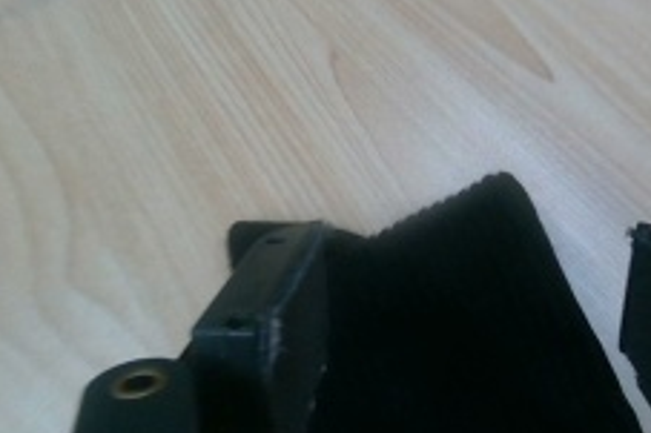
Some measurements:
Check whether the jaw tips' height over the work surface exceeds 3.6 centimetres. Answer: Yes
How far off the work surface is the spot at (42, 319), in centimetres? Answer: 0.0
